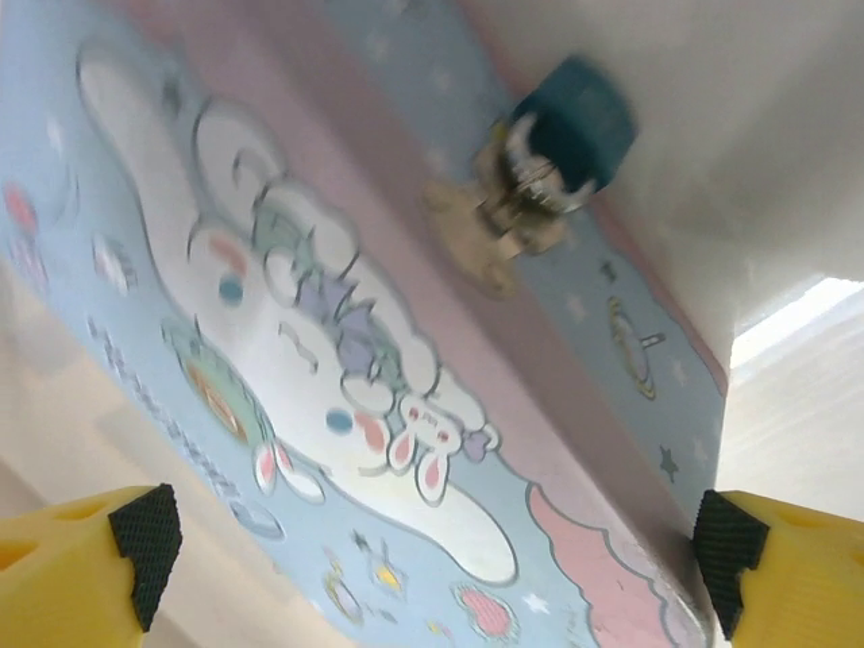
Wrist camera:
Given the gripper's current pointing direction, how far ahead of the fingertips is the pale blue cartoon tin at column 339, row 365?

about 0.010 meters

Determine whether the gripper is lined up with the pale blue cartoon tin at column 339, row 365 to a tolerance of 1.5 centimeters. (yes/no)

no

